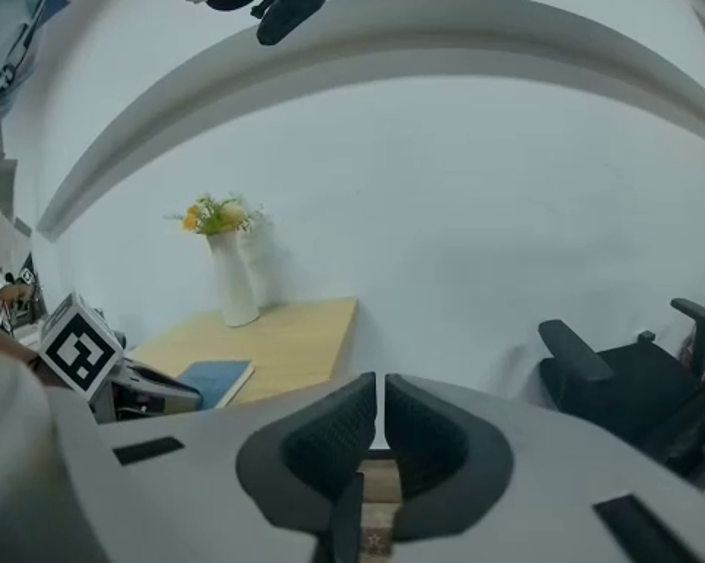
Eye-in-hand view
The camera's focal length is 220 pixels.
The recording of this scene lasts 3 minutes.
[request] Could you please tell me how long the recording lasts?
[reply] The recording lasts 3 minutes.
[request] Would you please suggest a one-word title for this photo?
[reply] Flowers
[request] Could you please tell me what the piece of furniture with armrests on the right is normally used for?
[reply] Sitting on
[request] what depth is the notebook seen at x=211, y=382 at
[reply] approx. 32.0 centimetres
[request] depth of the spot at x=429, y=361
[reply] approx. 63.1 centimetres
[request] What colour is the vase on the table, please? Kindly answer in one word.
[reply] White
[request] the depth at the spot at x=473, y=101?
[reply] approx. 41.8 centimetres
